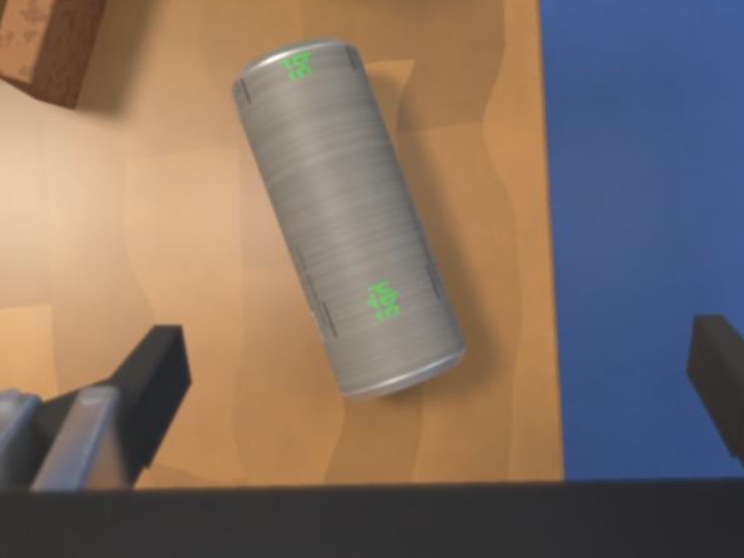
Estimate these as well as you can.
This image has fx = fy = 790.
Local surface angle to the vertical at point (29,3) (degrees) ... 90 degrees
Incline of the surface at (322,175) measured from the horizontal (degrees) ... 7 degrees
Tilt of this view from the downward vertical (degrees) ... 2 degrees
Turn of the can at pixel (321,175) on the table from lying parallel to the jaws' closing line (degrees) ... 71 degrees
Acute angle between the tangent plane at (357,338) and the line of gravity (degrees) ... 63 degrees
